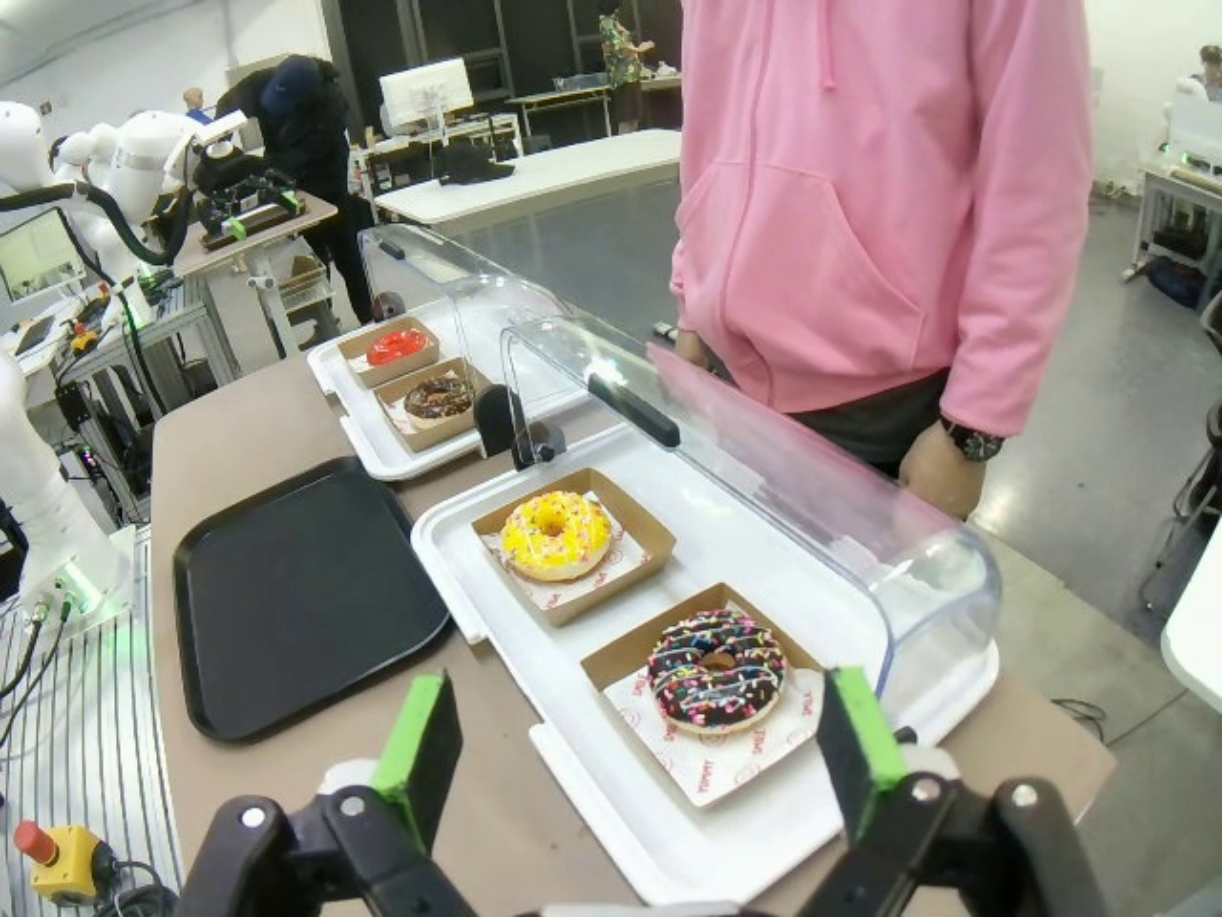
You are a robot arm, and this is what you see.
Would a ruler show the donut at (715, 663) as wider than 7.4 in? No.
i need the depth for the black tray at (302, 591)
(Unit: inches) 25.9
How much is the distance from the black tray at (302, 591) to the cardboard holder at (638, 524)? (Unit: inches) 13.8
